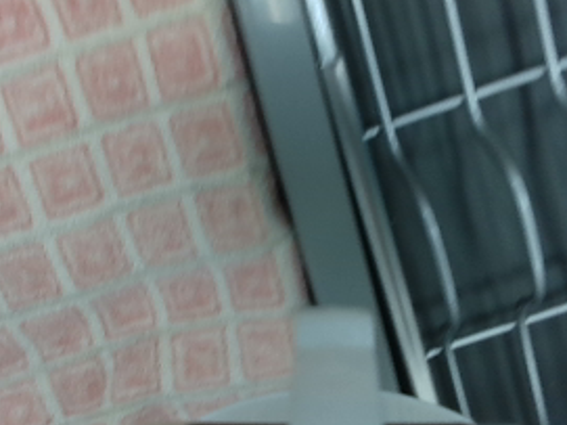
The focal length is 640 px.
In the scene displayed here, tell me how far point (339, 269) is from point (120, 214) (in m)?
0.068

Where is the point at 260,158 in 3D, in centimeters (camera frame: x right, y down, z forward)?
(-0.7, -1.5, 18.1)

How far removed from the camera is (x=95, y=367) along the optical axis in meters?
0.211

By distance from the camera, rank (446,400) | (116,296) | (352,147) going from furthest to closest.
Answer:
(446,400) > (116,296) > (352,147)

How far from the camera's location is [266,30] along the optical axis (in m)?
0.160

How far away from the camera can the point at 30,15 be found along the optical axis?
0.175 metres

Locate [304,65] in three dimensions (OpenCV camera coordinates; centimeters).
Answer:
(0.5, -3.7, 16.3)

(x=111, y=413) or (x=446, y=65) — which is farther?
(x=446, y=65)

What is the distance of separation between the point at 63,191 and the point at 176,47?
0.181 ft

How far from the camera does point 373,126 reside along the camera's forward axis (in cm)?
25.1

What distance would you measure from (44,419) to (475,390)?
17.9 cm

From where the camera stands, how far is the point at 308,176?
0.171 m

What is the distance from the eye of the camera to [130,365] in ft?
0.683

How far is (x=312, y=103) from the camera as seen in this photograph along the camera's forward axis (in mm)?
166

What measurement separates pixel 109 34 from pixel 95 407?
0.393ft

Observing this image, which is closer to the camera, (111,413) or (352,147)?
(352,147)

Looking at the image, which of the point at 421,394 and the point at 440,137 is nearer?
the point at 421,394

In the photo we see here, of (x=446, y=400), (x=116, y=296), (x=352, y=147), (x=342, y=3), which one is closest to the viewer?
(x=352, y=147)

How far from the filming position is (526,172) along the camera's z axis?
264 mm

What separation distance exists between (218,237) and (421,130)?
10.8cm

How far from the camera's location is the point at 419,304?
27.5 cm

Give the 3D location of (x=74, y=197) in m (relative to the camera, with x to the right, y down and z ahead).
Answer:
(-0.062, -0.004, 0.190)
